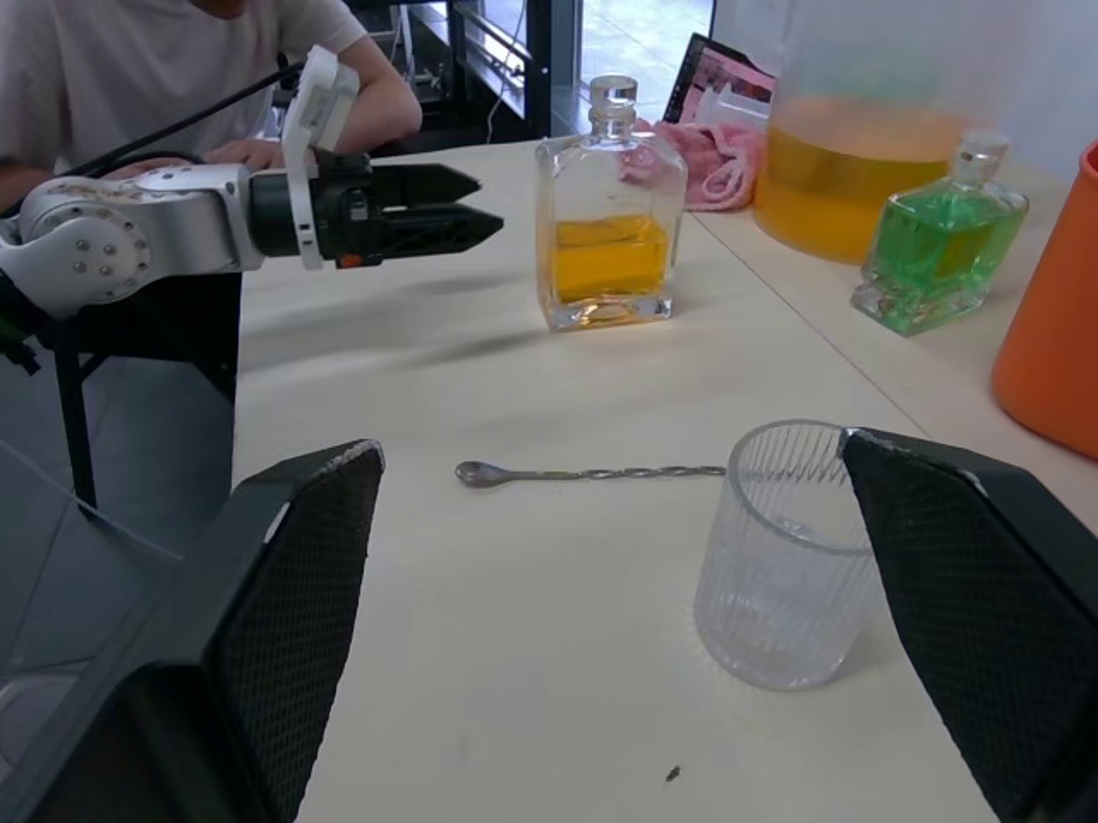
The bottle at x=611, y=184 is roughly 93 millimetres across.
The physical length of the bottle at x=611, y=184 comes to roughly 160 millimetres.
